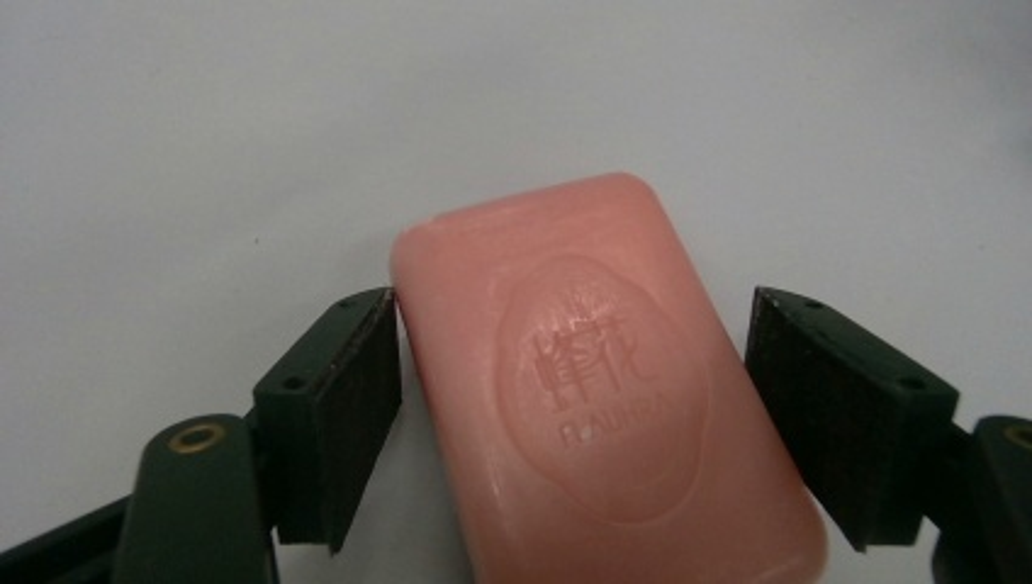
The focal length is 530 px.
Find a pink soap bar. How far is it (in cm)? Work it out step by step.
Location: (621, 470)
Endpoints: (445, 448), (740, 366)
Span in the image = √((740 - 445)² + (448 - 366)²) = 306 px
True span ≈ 4.8 cm
Depth = focal length · true span / span in the image = 530 · 4.8 / 306 = 8.3 cm
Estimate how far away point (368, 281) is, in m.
0.116
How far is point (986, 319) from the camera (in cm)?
12.0
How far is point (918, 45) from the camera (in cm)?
15.7
